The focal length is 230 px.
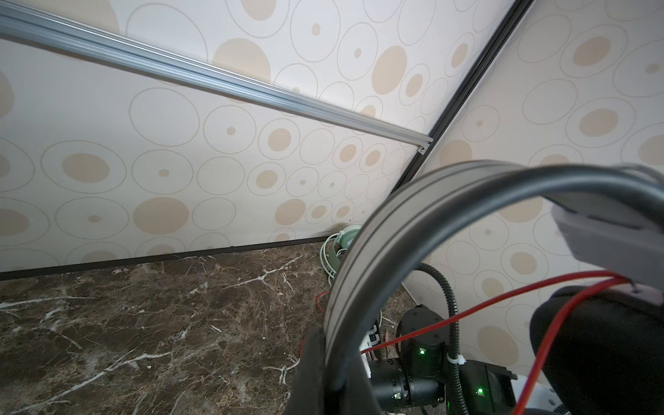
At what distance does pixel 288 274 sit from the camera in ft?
2.239

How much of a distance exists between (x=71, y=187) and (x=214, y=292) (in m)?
0.324

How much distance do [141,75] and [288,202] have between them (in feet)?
1.397

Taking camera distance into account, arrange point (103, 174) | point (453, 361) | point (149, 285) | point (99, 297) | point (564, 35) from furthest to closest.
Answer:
point (564, 35)
point (149, 285)
point (99, 297)
point (103, 174)
point (453, 361)

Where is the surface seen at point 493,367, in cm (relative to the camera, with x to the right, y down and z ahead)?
(22.6, 20.6, 31.9)

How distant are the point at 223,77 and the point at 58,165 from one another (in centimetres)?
30.5

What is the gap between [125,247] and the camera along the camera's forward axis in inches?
20.99

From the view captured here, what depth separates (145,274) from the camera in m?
0.519

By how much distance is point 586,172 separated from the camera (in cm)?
6.3

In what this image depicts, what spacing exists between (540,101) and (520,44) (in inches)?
6.48

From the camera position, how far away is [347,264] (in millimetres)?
81

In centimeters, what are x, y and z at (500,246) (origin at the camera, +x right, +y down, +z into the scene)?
(50.4, 10.7, 68.2)

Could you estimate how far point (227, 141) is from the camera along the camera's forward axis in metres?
0.501

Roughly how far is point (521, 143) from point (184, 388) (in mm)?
946

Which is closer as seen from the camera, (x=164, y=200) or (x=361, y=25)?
(x=361, y=25)

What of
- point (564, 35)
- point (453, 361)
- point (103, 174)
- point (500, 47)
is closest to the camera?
point (453, 361)

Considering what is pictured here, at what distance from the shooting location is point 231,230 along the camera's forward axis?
0.664m

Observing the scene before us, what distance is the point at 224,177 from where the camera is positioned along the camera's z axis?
21.72 inches

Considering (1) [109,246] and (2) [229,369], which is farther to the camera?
(1) [109,246]

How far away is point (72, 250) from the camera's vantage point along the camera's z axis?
1.566 ft

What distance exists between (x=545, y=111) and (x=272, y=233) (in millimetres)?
827

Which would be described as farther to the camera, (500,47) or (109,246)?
(500,47)

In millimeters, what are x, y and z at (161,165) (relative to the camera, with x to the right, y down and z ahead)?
(-336, -79, 466)
